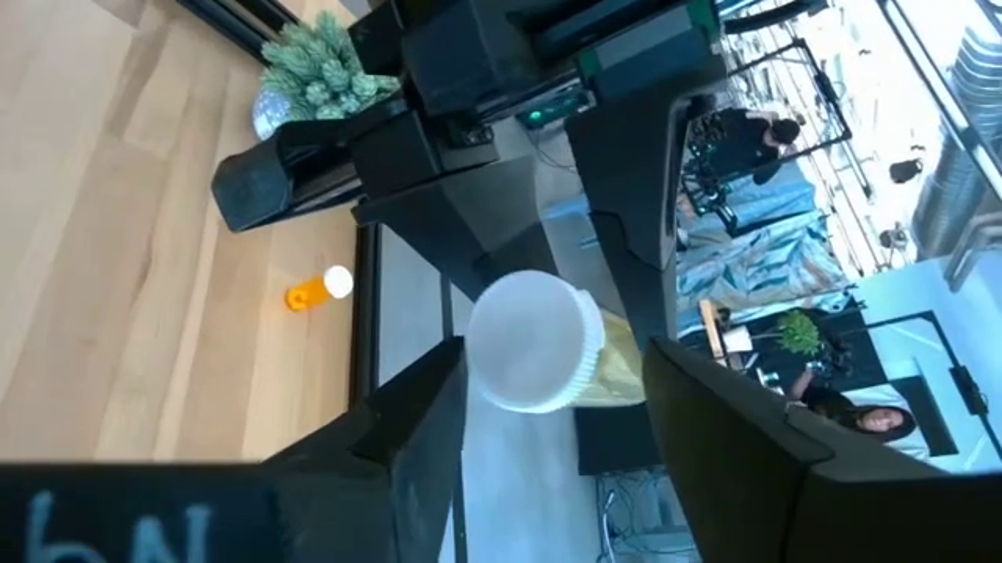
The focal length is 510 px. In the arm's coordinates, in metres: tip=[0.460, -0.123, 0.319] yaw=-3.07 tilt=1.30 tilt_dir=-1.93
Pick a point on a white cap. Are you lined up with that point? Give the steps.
White cap: pixel (533, 340)
Spot straight below the gripper: (546, 363)
Offset right in the image ≈ -0.012 m
Offset up in the image ≈ -0.001 m
Image right, in the arm's axes = (cos(yaw), sin(yaw)) = (cos(-3.07), sin(-3.07)) = (-0.997, -0.072)
Image up, in the arm's axes = (-sin(yaw), cos(yaw)) = (0.072, -0.997)
Move = offset right × image right + offset up × image up = -0.012 × (-0.997, -0.072) + (-0.001) × (0.072, -0.997) = (0.012, 0.002) m
Goal = tip + move = (0.460, -0.123) + (0.012, 0.002) = (0.472, -0.121) m
Length of the move = √(0.012² + 0.002²) = 0.012 m
Lined up (within 0.02 m)? 0.012 < 0.02, so yes
